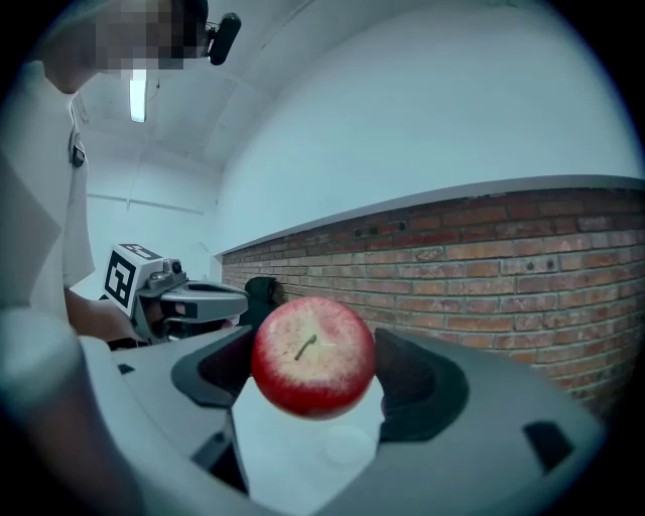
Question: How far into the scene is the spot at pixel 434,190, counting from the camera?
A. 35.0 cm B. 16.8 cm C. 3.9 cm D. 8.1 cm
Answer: A

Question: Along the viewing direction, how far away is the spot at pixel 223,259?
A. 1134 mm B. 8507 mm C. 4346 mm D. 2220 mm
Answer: D

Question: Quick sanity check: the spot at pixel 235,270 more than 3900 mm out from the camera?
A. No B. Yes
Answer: A

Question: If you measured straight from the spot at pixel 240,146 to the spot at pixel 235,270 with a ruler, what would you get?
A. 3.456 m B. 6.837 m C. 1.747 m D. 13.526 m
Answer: C

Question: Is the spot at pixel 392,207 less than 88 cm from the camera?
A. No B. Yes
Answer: B

